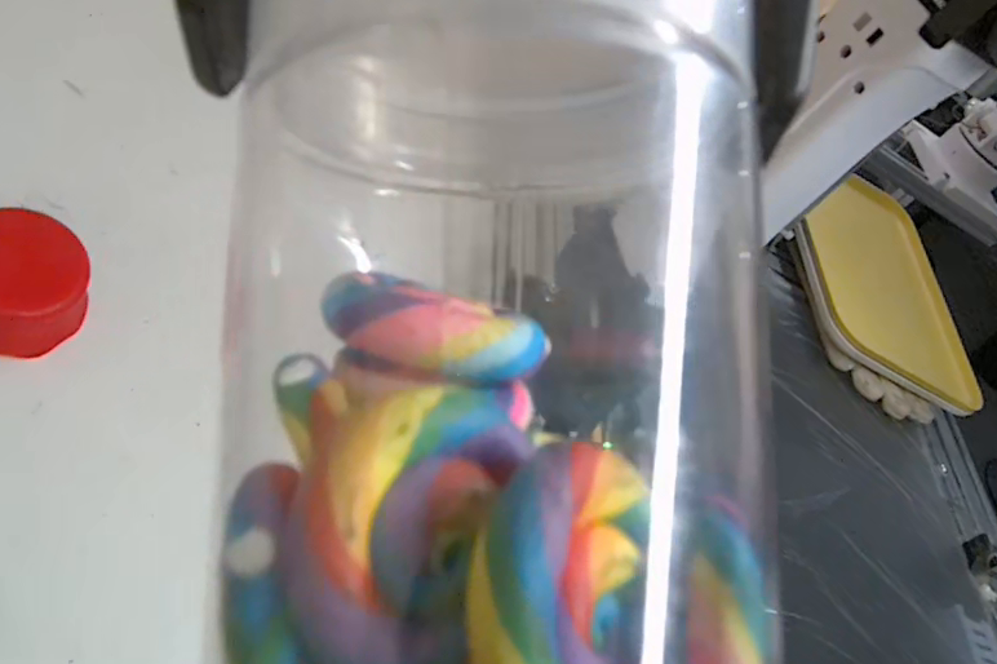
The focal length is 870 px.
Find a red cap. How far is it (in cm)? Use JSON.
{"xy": [12, 275], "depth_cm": 42.0}
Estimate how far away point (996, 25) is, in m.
0.373
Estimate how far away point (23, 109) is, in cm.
52.2
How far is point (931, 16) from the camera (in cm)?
39.2
